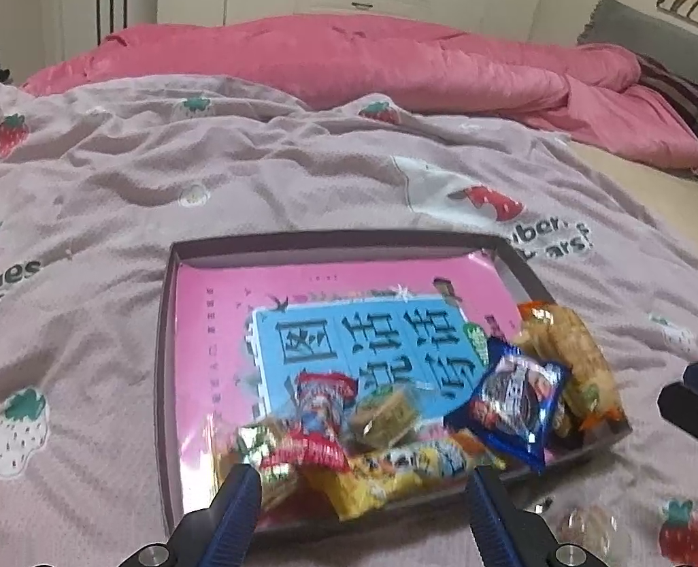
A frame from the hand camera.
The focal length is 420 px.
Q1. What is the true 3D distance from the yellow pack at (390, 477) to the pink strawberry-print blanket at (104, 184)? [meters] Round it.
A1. 0.38m

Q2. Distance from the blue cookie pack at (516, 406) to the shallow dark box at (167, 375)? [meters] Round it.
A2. 0.21m

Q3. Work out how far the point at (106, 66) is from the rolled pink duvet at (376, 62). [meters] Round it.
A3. 0.52m

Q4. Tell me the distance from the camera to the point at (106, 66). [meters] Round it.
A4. 0.65m

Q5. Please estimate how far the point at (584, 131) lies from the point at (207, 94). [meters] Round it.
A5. 0.86m

